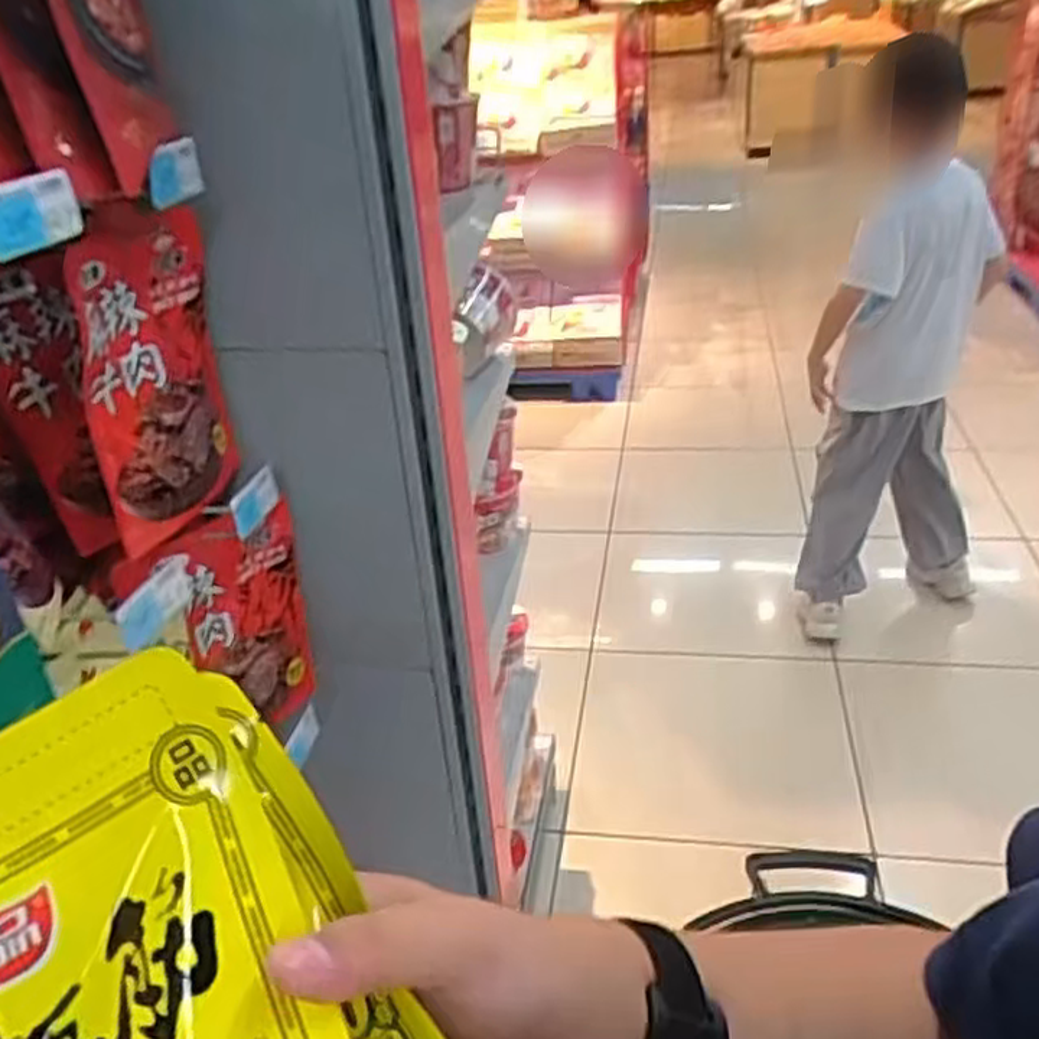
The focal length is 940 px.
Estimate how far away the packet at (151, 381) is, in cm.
85.4
